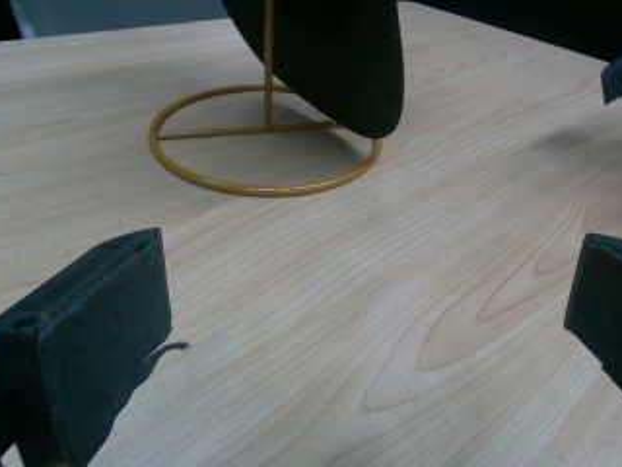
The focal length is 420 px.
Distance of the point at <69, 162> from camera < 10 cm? No
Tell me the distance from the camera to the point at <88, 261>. 7.5 cm from the camera.
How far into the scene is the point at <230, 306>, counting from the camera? Estimated at 18.0 cm.
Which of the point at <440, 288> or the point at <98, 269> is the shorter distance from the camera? It's the point at <98, 269>.
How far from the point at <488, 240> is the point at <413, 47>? It's about 35.0 cm.
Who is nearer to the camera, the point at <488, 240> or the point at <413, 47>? the point at <488, 240>
